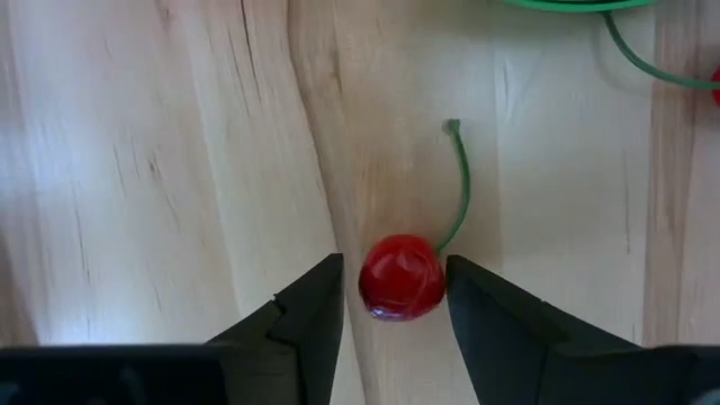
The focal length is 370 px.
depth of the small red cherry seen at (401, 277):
9.9 centimetres
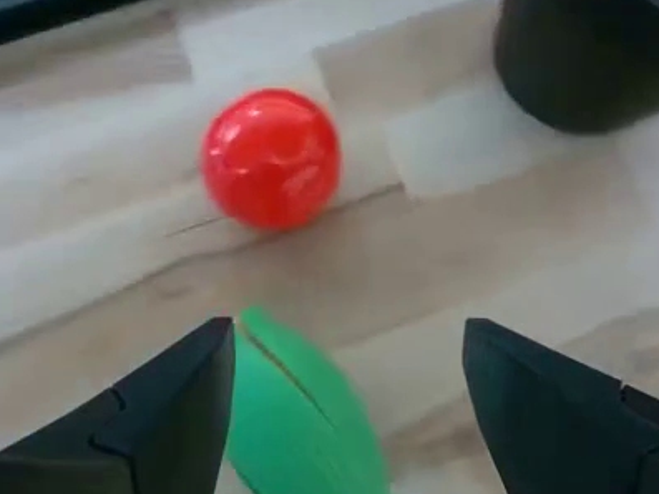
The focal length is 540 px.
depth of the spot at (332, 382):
18.2 centimetres
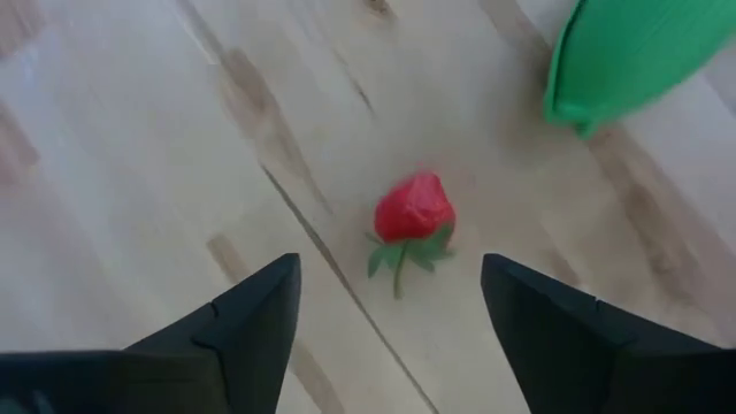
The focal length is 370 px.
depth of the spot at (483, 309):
16.5 centimetres
